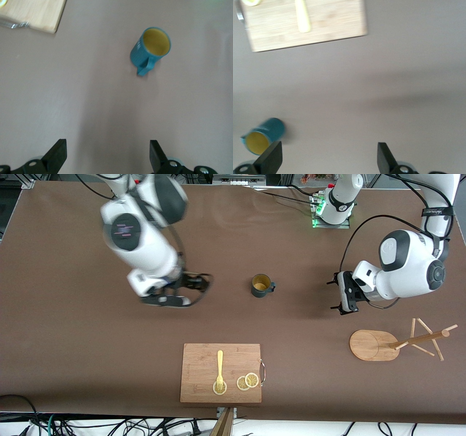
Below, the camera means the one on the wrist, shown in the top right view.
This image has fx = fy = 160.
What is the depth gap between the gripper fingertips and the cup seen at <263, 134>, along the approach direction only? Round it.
Roughly 28 cm
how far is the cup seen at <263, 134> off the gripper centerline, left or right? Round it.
21 cm left
